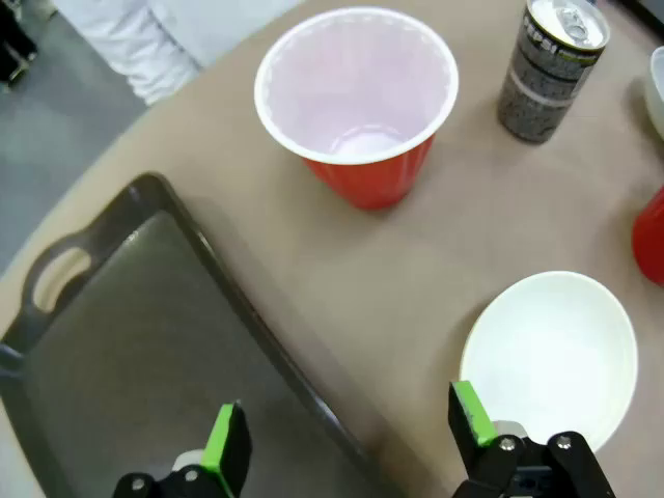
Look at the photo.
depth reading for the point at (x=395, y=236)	0.248 m
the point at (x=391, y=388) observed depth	0.229 m
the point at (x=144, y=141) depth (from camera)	0.273 m
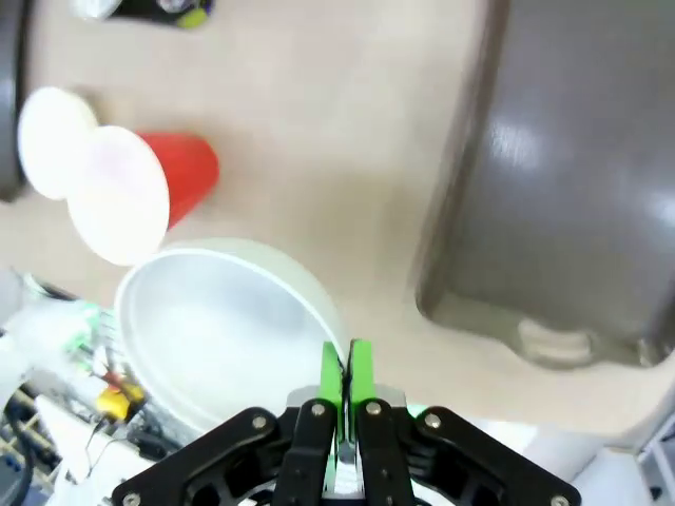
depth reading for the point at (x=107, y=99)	0.310 m
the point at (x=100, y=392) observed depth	0.674 m
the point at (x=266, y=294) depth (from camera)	0.163 m
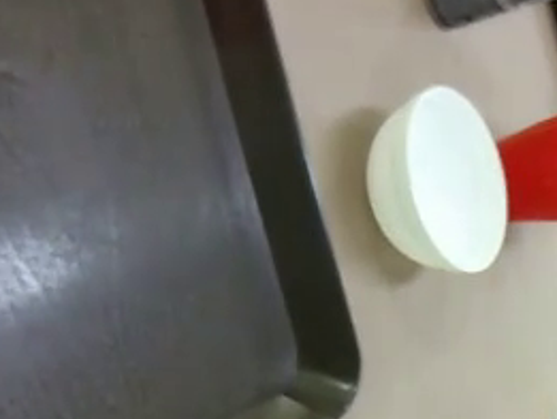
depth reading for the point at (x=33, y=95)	0.308 m
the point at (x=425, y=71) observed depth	0.531 m
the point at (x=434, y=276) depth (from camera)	0.506 m
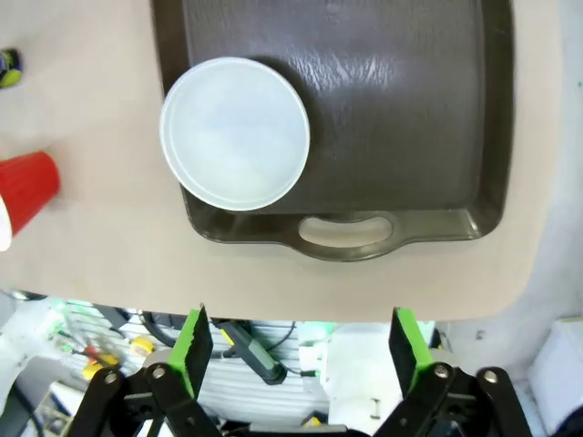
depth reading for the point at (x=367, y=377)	0.461 m
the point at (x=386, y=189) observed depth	0.287 m
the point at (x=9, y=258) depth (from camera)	0.429 m
